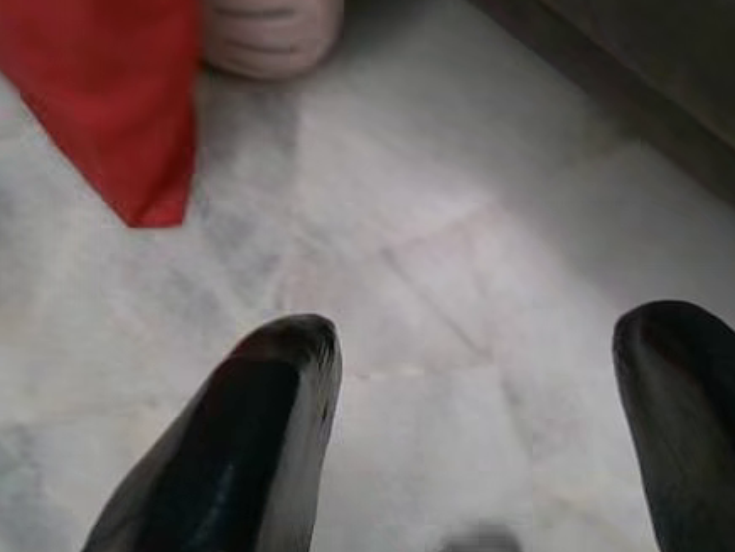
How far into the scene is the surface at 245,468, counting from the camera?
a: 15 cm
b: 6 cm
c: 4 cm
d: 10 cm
b
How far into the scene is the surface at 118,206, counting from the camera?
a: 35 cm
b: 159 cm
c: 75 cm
c
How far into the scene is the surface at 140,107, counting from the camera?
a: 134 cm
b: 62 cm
b
